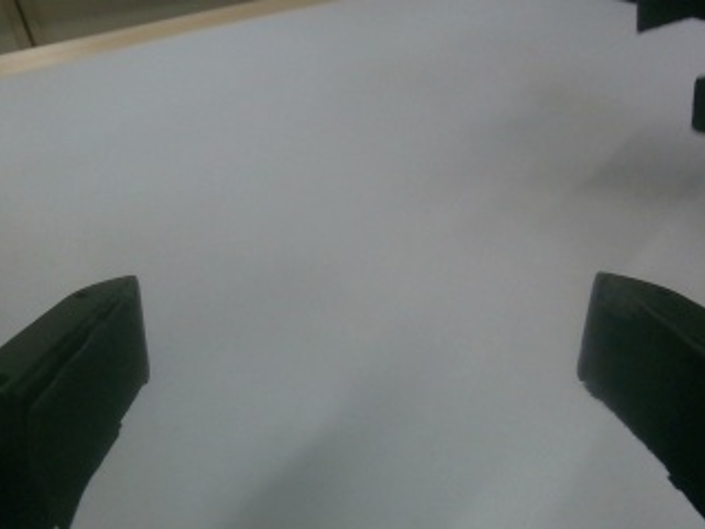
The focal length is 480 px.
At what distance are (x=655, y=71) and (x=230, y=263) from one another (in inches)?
15.05

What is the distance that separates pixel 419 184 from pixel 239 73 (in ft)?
0.57

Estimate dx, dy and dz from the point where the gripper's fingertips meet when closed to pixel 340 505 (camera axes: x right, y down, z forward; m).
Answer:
(-0.004, 0.064, 0.028)

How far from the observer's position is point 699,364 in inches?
2.80

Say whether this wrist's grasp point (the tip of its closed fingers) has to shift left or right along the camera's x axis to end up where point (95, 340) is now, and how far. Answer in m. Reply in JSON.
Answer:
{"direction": "left", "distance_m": 0.040}

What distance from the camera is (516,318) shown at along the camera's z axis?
0.20m

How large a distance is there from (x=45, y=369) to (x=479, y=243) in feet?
0.66

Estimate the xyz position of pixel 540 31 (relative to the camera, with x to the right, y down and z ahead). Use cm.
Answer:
(17.0, -21.2, 44.7)

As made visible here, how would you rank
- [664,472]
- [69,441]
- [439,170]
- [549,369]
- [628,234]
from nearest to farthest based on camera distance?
[69,441]
[664,472]
[549,369]
[628,234]
[439,170]

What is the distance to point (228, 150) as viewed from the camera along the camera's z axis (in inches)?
10.69

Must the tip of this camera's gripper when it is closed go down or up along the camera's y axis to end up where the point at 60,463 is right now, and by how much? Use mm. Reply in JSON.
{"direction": "down", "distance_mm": 20}

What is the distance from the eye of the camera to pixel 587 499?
15.0 cm

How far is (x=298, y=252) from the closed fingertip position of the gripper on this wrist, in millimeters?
107

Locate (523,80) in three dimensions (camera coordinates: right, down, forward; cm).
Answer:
(12.7, -13.8, 36.9)

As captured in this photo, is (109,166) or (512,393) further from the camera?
(109,166)

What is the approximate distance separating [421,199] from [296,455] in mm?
148

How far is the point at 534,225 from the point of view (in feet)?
0.80

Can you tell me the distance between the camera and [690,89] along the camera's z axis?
0.38 m

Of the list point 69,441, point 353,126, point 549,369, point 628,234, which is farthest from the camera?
point 353,126

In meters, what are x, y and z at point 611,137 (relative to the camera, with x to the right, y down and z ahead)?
(0.163, -0.080, 0.315)

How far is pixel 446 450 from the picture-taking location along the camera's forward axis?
0.515ft

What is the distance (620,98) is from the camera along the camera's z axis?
1.176 feet

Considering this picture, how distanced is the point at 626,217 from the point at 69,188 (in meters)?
0.29

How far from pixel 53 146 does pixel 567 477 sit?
29.5 centimetres

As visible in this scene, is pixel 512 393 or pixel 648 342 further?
pixel 512 393

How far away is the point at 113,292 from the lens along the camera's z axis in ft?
0.26

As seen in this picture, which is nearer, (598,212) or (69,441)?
(69,441)
